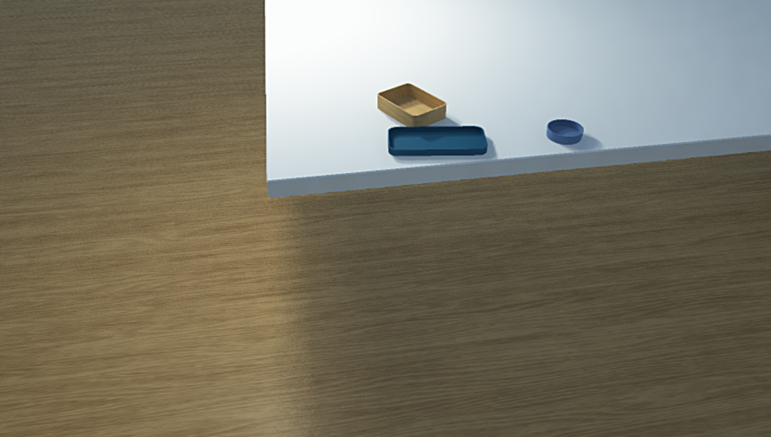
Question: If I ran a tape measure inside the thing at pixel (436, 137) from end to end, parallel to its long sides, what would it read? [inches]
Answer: 6

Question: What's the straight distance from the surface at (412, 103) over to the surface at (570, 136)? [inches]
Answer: 10

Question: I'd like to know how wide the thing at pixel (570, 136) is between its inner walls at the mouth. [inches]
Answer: 2

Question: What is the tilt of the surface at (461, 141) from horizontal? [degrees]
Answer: 0

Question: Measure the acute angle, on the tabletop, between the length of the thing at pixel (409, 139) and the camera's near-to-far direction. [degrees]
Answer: 90

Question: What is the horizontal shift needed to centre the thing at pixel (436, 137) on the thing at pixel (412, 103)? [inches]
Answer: 4

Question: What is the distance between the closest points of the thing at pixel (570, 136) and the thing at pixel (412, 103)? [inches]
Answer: 6

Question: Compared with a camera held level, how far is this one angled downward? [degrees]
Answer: 38

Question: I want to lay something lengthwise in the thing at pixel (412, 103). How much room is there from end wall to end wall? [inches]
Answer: 4

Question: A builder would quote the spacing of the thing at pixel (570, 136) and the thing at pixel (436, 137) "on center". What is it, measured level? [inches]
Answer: 8

